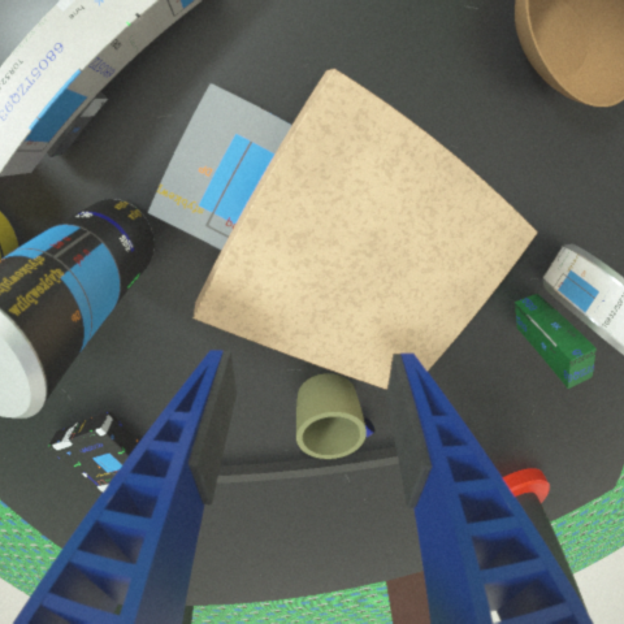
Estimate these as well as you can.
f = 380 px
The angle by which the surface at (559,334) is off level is 90°.
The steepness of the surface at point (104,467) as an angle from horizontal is 0°.
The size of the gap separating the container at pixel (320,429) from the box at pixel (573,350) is 12.9cm.
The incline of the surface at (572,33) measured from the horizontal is 0°.
